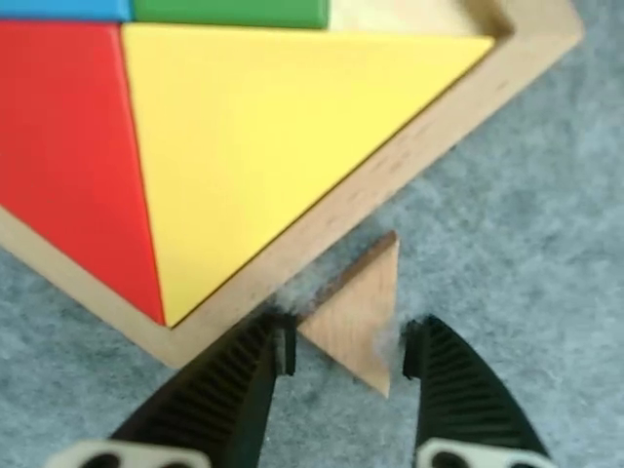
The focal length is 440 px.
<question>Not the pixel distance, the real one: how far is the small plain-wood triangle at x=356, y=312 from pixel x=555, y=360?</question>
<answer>I get 59 millimeters.</answer>
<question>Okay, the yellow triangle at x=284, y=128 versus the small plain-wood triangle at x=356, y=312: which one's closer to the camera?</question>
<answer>The yellow triangle is in front.</answer>
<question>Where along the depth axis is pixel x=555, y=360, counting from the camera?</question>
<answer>Roughly 124 millimeters.</answer>
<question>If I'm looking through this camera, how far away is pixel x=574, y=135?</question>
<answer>98 millimeters from the camera.</answer>
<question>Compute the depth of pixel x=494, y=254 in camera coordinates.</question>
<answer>It's 111 millimeters away.</answer>
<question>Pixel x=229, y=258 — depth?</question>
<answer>Maybe 102 millimeters.</answer>
